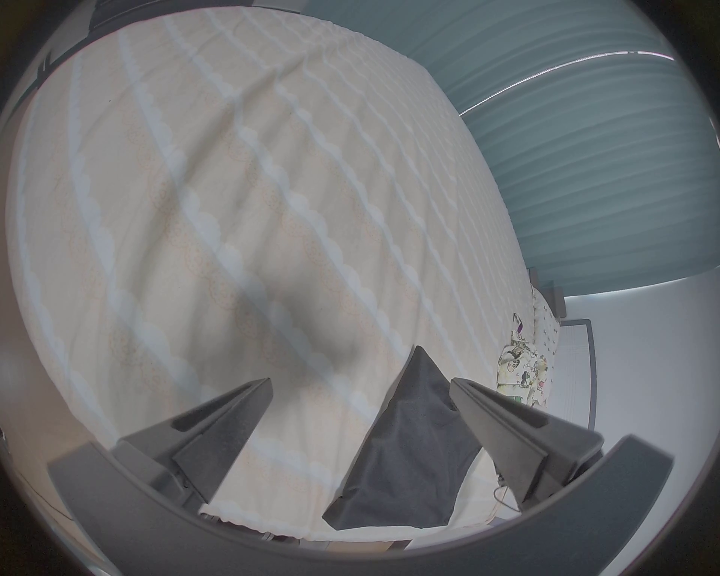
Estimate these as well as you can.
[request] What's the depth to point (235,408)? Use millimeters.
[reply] 61 millimeters
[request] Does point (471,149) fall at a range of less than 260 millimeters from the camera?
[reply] no
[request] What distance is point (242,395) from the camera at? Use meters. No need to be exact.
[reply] 0.07 meters
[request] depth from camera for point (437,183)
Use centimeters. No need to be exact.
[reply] 33 centimeters
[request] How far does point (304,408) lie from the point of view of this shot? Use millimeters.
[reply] 137 millimeters
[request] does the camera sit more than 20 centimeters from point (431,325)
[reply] yes
